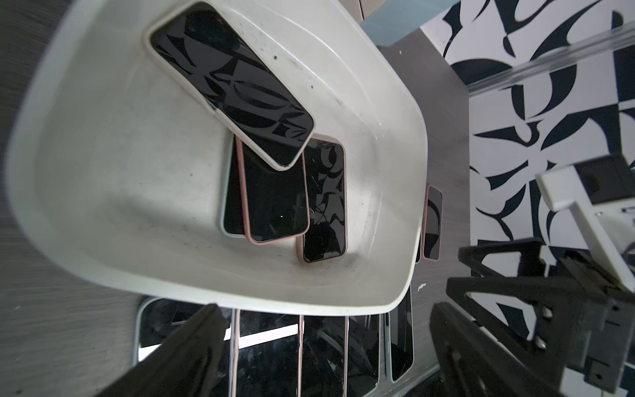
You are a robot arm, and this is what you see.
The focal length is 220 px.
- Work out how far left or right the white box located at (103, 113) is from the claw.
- 168 millimeters left.
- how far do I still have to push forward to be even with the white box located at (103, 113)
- Approx. 115 millimeters.
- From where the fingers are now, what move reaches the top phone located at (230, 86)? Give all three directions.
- 82 millimeters left, 78 millimeters up and 158 millimeters forward.
